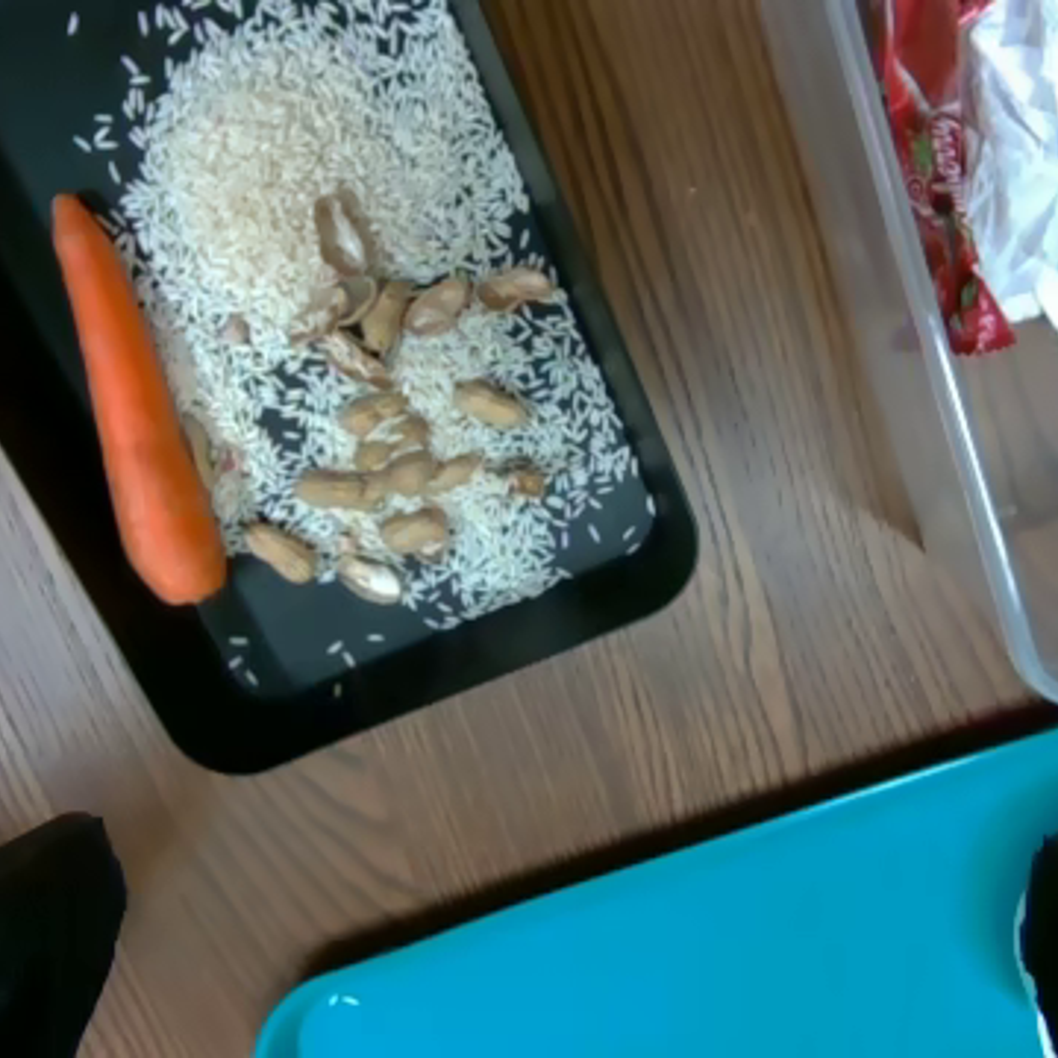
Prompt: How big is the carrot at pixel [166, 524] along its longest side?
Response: 134 mm

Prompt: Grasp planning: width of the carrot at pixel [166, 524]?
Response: 23 mm

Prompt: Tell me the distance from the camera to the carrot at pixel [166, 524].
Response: 309 mm

